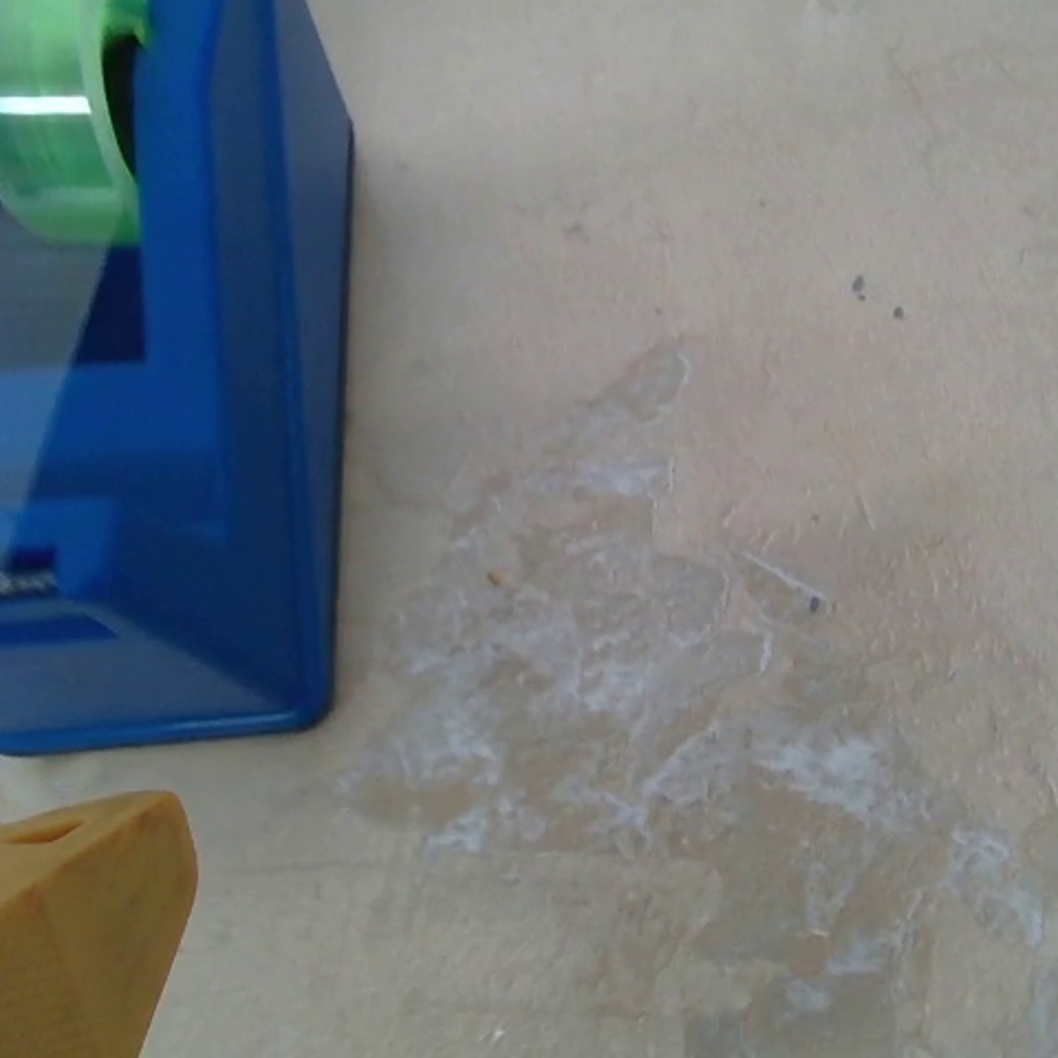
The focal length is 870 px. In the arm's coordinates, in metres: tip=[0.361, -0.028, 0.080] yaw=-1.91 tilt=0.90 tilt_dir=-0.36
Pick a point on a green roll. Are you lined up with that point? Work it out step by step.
Green roll: pixel (23, 56)
Spot straight below the gripper: (622, 872)
Offset right in the picture ≈ -0.087 m
Offset up in the picture ≈ 0.103 m
Picture right, in the arm's axes = (cos(yaw), sin(yaw)) = (cos(-1.91), sin(-1.91)) = (-0.333, -0.943)
Picture up, in the arm's axes = (-sin(yaw), cos(yaw)) = (0.943, -0.333)
Move = offset right × picture right + offset up × picture up = -0.087 × (-0.333, -0.943) + 0.103 × (0.943, -0.333) = (0.126, 0.048) m
Goal = tip + move = (0.361, -0.028) + (0.126, 0.048) = (0.487, 0.020) m
Length of the move = √(0.126² + 0.048²) = 0.135 m
Lined up (within 0.02 m)? 0.135 ≥ 0.02, so no
